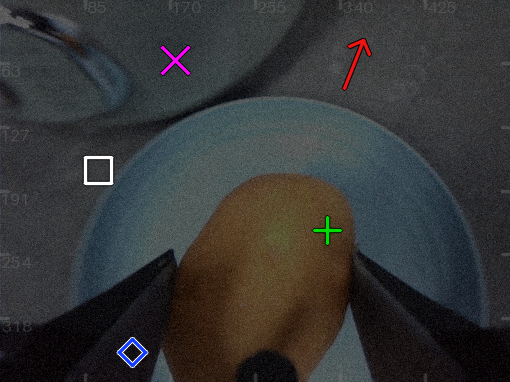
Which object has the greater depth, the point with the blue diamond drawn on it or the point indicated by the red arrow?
The point indicated by the red arrow
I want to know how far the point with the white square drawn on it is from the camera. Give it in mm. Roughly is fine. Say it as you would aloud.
Two hundred twenty-eight millimetres
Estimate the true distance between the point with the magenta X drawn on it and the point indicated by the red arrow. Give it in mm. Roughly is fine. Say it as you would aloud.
One hundred thirty-five millimetres
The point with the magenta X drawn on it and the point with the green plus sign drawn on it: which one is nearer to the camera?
The point with the green plus sign drawn on it
